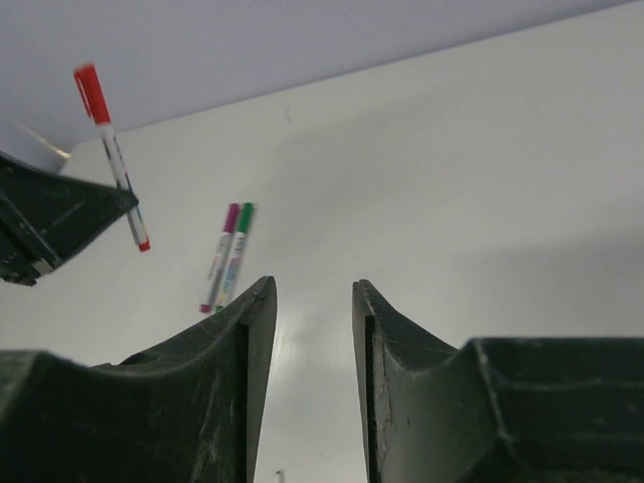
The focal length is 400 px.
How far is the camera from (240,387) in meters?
0.099

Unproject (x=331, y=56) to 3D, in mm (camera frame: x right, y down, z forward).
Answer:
(3, -253, 548)

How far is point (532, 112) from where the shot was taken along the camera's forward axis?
0.413 metres

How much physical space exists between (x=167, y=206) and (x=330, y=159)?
0.807 feet

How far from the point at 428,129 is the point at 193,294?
0.331 meters

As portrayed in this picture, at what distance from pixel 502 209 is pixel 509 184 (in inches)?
1.15

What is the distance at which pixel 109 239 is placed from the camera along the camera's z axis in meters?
0.569

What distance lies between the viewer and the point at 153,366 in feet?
0.221

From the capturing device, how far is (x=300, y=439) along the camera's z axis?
0.333 m

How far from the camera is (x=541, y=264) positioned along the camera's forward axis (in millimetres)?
332

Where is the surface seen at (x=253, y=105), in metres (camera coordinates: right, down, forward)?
(-0.117, -0.205, 0.605)

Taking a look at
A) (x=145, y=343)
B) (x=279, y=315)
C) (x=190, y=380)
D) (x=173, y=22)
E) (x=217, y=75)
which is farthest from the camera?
(x=217, y=75)

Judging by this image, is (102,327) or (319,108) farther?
(319,108)

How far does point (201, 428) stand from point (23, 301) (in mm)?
660

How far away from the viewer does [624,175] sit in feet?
1.128

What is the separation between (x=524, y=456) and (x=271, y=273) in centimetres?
41.2

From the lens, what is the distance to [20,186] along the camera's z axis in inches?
9.20

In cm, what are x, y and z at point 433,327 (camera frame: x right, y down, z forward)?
(8.9, 7.6, 33.9)

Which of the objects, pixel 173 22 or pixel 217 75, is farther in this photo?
pixel 217 75

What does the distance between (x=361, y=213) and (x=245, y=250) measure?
14.4cm

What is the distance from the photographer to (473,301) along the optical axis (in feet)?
1.109

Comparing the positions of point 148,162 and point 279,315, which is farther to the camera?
point 148,162

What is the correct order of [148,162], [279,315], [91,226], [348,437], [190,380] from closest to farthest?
1. [190,380]
2. [91,226]
3. [348,437]
4. [279,315]
5. [148,162]
